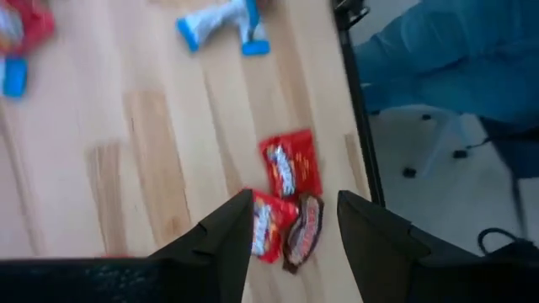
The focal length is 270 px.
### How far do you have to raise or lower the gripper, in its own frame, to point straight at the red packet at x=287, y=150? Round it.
2 inches down.

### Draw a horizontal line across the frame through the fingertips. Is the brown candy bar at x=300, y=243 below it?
Yes.

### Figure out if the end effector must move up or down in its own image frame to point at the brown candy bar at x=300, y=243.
Down.

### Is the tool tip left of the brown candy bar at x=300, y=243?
Yes.

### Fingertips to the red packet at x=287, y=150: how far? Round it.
9 inches.

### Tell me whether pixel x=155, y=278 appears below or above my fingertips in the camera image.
Below.

